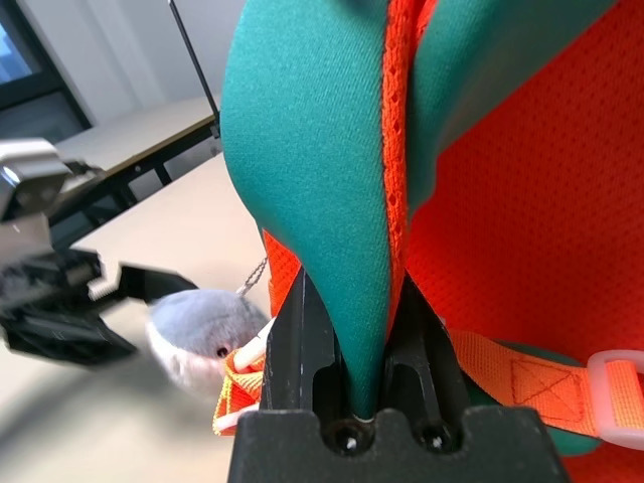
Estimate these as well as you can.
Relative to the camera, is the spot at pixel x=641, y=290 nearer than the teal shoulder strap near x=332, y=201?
no
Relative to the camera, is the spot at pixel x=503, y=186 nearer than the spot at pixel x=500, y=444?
no
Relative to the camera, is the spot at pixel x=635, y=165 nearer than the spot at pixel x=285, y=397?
no
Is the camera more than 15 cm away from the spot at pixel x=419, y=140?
no
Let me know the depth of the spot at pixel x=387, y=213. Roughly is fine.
7 cm
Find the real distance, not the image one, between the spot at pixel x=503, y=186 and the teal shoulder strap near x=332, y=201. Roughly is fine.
7 cm
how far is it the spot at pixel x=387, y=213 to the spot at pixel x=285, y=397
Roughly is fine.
4 cm
